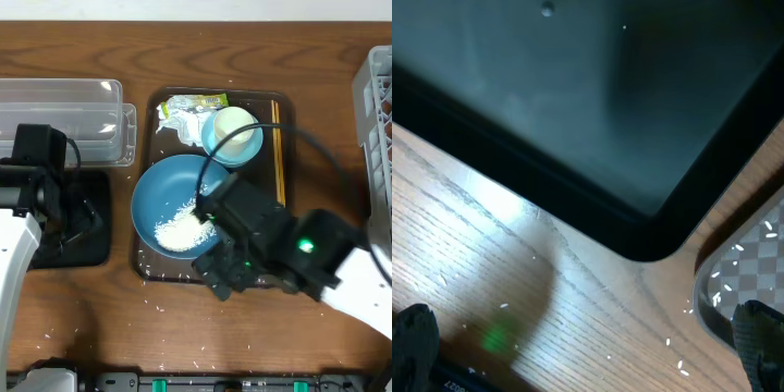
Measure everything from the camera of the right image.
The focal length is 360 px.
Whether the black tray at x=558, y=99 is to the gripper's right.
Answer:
No.
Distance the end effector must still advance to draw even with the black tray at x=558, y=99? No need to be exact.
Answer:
About 15 cm.
